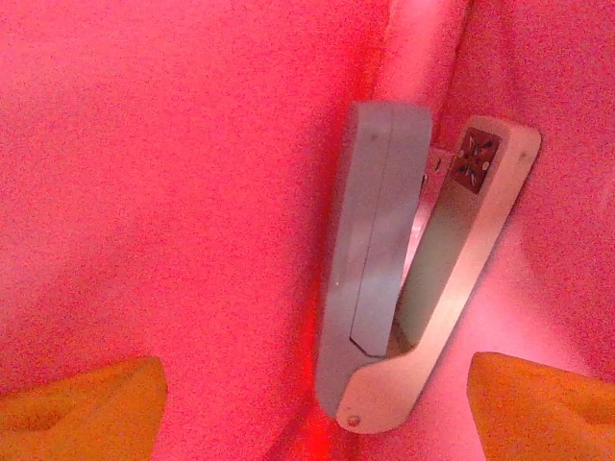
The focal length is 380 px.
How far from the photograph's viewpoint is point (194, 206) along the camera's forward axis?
3.72 inches

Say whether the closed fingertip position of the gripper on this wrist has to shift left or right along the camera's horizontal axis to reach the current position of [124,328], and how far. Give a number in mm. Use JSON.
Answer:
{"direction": "left", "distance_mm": 46}

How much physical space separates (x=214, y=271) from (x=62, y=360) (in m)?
0.040

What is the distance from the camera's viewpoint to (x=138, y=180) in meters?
0.083

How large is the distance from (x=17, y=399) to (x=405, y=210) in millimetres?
93

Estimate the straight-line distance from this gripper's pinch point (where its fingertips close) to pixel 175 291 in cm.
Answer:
4.1

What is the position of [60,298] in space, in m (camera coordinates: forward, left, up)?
(0.078, 0.051, -0.013)

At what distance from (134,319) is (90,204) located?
30mm

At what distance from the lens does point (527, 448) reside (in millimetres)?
69

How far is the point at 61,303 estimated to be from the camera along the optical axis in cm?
7.8

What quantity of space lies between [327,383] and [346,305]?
3.0cm

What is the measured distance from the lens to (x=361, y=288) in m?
0.109

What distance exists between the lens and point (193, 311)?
4.06 inches

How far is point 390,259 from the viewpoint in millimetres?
106

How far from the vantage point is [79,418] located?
63 mm

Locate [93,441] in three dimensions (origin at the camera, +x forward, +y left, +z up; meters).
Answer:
(0.065, 0.037, -0.036)

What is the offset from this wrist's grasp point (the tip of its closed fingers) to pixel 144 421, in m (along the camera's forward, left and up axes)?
(-0.010, 0.038, -0.007)

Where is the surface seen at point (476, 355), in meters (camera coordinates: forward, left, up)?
(0.089, -0.040, -0.029)

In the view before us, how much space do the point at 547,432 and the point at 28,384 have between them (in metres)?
0.099

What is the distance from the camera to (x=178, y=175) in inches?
3.50

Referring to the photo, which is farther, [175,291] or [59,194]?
[175,291]

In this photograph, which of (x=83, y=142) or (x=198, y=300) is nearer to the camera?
(x=83, y=142)
